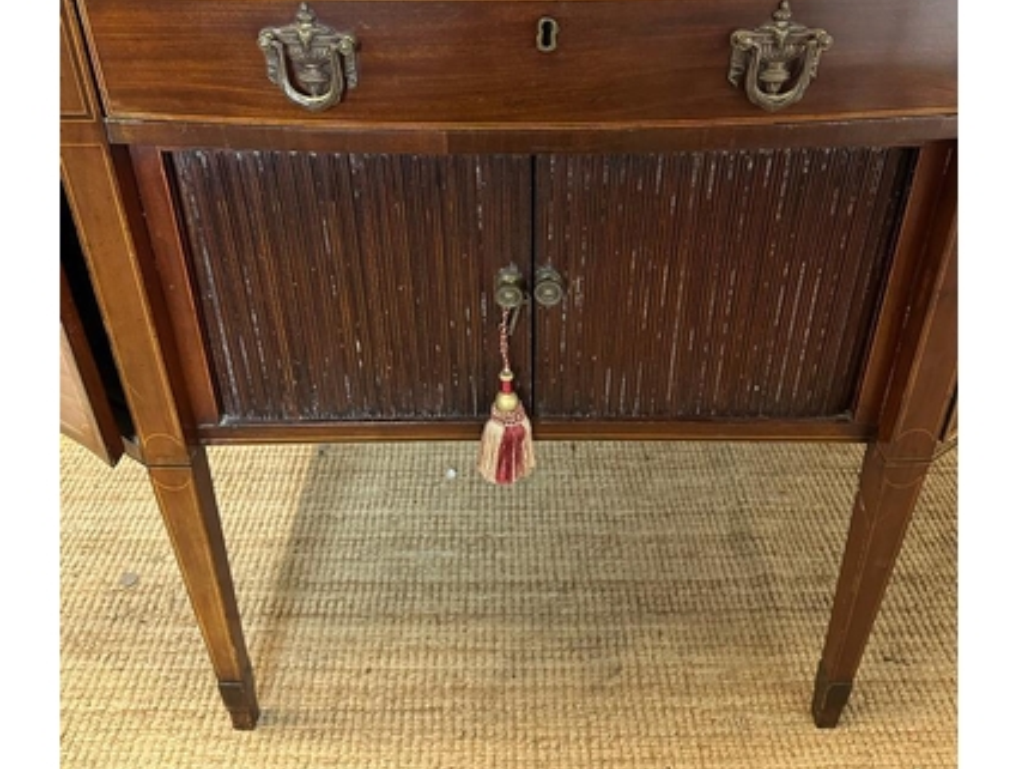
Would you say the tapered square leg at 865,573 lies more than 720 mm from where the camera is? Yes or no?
Yes
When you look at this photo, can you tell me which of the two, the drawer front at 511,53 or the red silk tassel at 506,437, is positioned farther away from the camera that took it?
The red silk tassel
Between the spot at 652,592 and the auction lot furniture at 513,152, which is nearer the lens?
The auction lot furniture at 513,152
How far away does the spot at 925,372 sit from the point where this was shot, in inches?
48.9 in
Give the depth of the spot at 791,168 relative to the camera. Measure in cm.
117.6 cm
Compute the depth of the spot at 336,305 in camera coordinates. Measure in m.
1.239 m
